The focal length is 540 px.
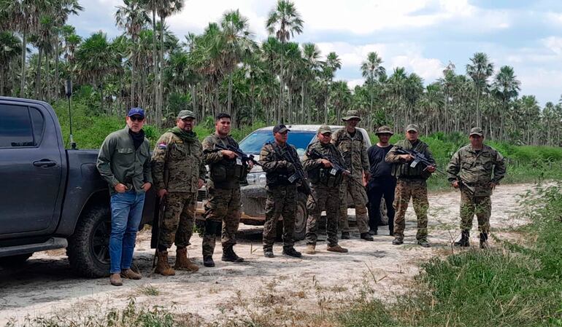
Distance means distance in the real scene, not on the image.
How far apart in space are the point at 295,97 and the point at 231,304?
2363 inches

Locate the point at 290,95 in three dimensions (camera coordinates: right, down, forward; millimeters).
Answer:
(920, -6921, 54969)

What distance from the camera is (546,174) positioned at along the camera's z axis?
279 inches

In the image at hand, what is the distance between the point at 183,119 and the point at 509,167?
27006 mm

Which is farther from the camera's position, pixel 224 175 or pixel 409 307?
pixel 224 175

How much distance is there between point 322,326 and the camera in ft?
14.2

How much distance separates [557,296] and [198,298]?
10.4 ft

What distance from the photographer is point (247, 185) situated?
26.4ft

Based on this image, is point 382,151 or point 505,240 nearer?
point 505,240

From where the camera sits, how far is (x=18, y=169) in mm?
5195

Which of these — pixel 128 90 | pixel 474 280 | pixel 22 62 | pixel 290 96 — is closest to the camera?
pixel 474 280

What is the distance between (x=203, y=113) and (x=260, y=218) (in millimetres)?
52026

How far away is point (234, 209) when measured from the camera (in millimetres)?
6922

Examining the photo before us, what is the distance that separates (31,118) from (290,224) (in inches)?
139

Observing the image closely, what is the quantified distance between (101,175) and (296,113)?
6067 cm

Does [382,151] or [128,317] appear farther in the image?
[382,151]

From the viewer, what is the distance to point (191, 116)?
629cm

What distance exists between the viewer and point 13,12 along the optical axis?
33.4m

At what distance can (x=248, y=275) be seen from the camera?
248 inches

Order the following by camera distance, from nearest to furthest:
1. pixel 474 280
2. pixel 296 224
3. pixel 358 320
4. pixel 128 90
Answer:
1. pixel 358 320
2. pixel 474 280
3. pixel 296 224
4. pixel 128 90

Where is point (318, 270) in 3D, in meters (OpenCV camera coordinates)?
(0.46, 1.31, 6.64)

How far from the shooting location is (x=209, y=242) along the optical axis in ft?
22.3

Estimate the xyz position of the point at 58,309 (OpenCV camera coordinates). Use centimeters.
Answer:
(-192, 126, 469)
